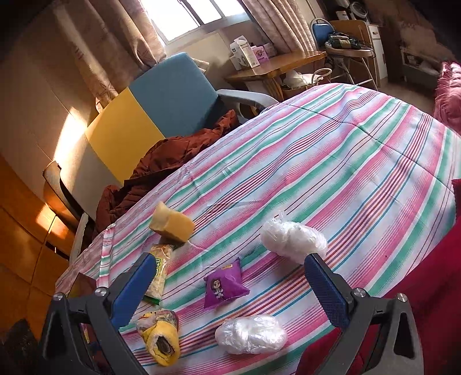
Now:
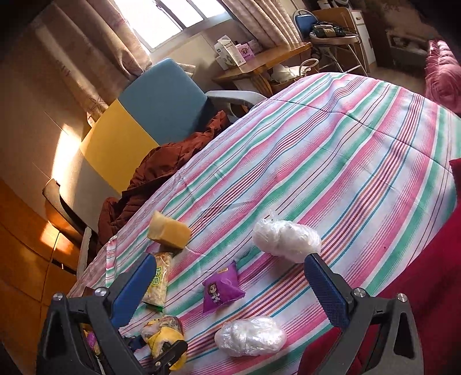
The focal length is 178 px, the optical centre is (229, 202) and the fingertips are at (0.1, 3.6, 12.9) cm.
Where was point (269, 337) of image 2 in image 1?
[272, 336]
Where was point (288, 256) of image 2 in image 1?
[294, 257]
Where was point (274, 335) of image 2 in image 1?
[276, 333]
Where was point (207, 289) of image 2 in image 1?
[210, 284]
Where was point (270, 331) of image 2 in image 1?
[273, 329]
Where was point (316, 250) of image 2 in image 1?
[320, 253]
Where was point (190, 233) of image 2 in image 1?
[193, 227]
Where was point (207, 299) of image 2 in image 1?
[209, 295]
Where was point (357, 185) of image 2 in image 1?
[363, 195]
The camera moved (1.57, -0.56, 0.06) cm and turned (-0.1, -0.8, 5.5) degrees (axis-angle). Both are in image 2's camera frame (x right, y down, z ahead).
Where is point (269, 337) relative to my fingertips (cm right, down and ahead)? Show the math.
Match in image 1: (272, 336)
Lens distortion: too large to triangulate
Depth by eye ≈ 12.3 cm
Right of the camera ≈ 3.6 cm
Down from the camera ≈ 12.2 cm
Offset = (right, down, depth) - fingertips = (3.6, 12.2, 12.3) - (0.1, 3.6, 12.9) = (3.5, 8.6, -0.6) cm
Would closing now pinch that exact spot? no
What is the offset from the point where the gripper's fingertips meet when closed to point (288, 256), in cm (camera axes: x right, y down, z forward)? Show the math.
Match in image 1: (294, 257)
Lens distortion: too large to triangulate
Depth by eye ≈ 17.3 cm
Right of the camera ≈ 6.1 cm
Down from the camera ≈ 5.6 cm
Offset = (right, down, depth) - fingertips = (6.1, 5.6, 17.3) - (0.1, 3.6, 12.9) = (6.0, 2.0, 4.4) cm
Would closing now pinch that exact spot? no
